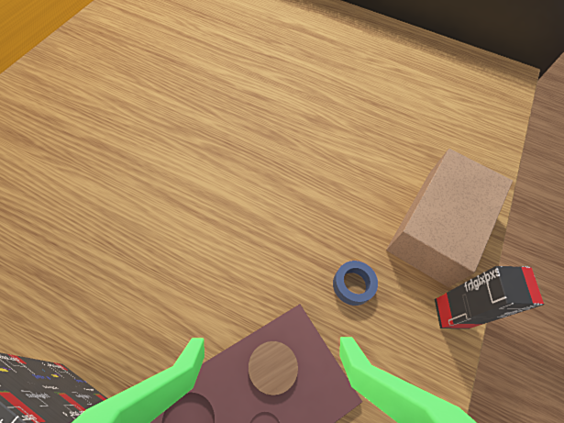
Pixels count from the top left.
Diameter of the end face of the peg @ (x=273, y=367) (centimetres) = 5.2
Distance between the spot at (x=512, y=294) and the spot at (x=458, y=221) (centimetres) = 12.3
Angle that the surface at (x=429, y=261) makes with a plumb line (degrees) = 0
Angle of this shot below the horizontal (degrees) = 61
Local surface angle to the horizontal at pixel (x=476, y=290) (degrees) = 90
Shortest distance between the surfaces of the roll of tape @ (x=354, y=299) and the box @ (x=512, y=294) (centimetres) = 7.5
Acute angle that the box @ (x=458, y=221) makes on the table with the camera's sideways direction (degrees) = 57
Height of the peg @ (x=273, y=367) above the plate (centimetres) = 0.8
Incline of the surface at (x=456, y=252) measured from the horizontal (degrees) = 0
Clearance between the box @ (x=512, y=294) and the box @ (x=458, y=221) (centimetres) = 1.5
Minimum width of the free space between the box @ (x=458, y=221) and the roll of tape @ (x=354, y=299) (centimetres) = 4.2
